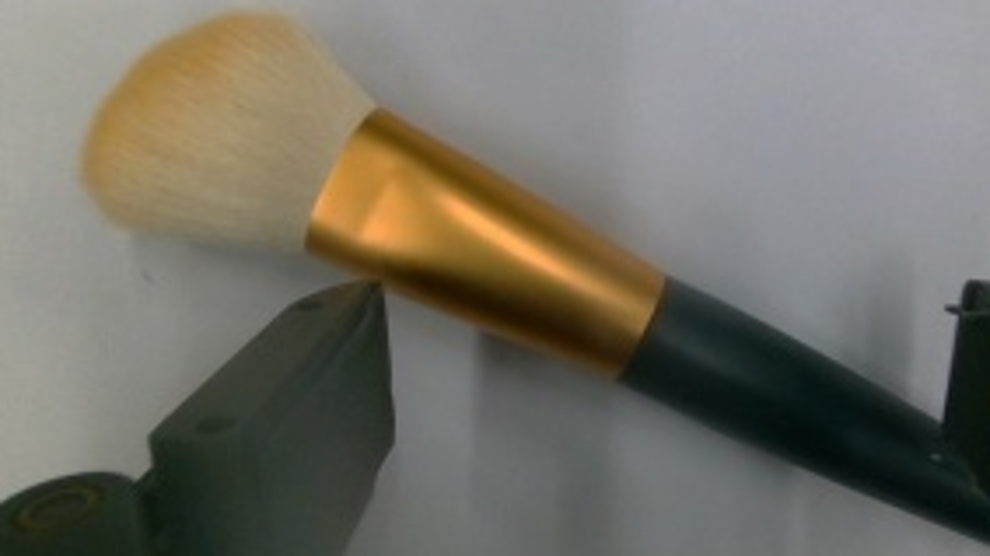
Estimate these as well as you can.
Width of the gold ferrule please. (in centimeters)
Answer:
1.9
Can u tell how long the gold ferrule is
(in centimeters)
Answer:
4.6
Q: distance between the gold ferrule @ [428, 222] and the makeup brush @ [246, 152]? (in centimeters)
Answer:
2.4
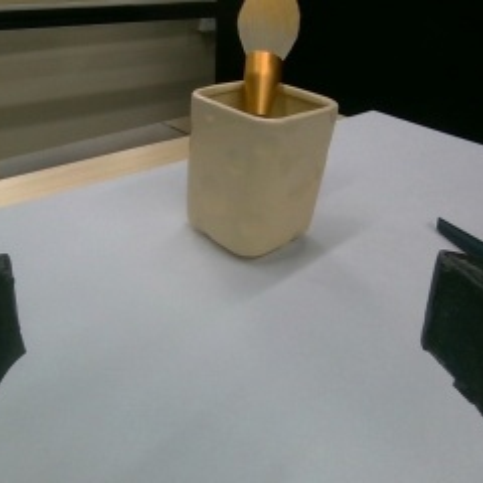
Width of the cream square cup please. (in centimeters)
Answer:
9.4
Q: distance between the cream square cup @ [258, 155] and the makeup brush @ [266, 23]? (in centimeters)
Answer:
10.5
